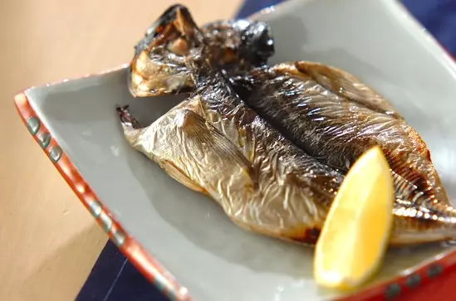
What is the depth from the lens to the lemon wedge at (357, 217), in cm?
108.5
